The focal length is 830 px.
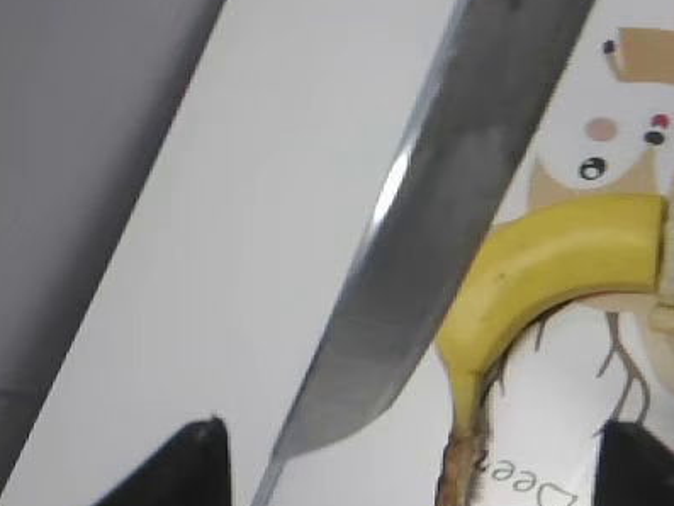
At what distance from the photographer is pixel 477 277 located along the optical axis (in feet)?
1.055

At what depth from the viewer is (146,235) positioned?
45.9 cm

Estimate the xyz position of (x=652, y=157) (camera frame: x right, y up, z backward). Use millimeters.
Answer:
(125, 38, -324)

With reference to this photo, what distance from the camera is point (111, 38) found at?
461mm

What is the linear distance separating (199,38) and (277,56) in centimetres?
6.9

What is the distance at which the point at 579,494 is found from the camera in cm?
30.6

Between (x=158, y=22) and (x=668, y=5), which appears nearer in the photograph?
(x=668, y=5)

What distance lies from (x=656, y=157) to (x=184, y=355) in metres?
0.244

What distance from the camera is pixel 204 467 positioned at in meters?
0.104

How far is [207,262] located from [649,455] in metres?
0.346

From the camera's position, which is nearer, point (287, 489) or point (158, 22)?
point (287, 489)

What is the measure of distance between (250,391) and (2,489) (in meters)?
0.187

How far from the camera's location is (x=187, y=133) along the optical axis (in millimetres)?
461

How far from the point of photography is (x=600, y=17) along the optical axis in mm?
352

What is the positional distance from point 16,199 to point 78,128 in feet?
0.165

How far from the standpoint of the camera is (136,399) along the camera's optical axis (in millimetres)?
434

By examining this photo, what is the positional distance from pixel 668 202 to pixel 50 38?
0.312 m

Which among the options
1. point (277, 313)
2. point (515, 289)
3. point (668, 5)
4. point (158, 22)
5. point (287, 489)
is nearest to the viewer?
point (515, 289)

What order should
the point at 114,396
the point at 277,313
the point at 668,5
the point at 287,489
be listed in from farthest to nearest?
the point at 114,396
the point at 277,313
the point at 287,489
the point at 668,5

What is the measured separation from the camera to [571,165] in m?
0.341

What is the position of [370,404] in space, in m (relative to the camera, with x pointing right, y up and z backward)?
(0.015, -0.066, -0.360)

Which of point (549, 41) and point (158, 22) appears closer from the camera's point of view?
point (549, 41)

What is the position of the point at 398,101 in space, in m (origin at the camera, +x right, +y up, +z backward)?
(0.029, 0.072, -0.395)
